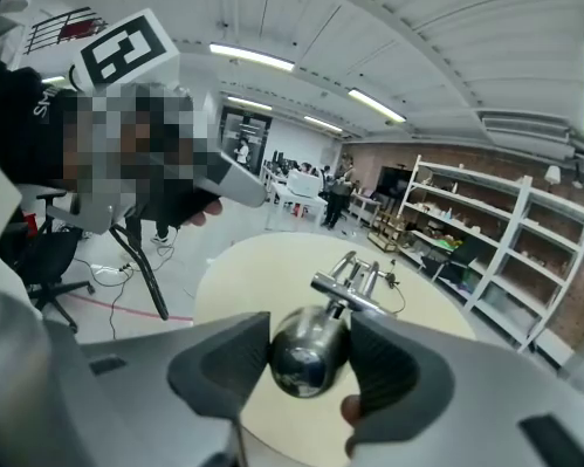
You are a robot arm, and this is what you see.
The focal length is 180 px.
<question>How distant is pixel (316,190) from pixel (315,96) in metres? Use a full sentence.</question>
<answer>The actual distance between pixel (315,96) and pixel (316,190) is close to 3.01m.</answer>
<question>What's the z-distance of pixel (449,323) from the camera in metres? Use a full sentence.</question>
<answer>Pixel (449,323) lies at roughly 0.47m from the camera.</answer>
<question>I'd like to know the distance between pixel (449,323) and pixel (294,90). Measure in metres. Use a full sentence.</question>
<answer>The Euclidean distance from pixel (449,323) to pixel (294,90) measures 4.70m.</answer>
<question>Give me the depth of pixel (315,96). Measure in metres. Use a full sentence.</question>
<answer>In this image, the depth of pixel (315,96) is roughly 3.41m.</answer>
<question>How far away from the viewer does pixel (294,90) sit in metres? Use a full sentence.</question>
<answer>The distance from the camera to pixel (294,90) is 3.39m.</answer>
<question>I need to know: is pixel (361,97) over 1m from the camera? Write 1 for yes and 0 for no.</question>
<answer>1</answer>
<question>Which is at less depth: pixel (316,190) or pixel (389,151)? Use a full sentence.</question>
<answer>In the depth comparison of pixel (316,190) and pixel (389,151), the closer one is pixel (316,190).</answer>
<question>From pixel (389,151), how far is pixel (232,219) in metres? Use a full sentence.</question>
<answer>Pixel (232,219) lies at a distance from pixel (389,151) of about 4.38m.</answer>
